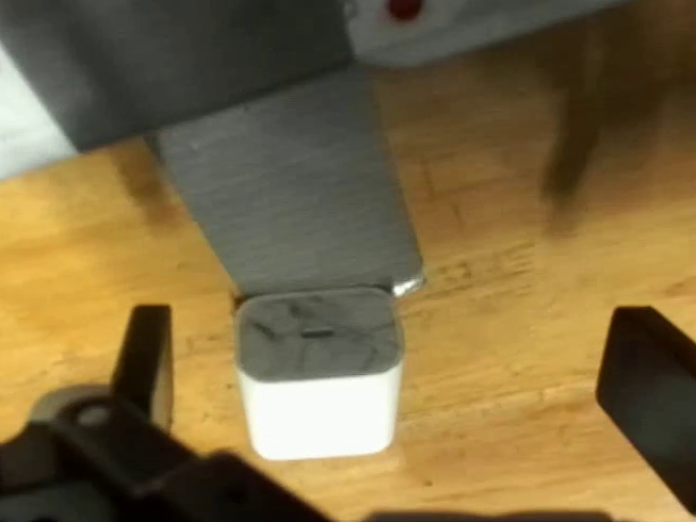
Before I do anything, I need to know how wide the charging adaptor is. (in cm) Leave out the unit.
4
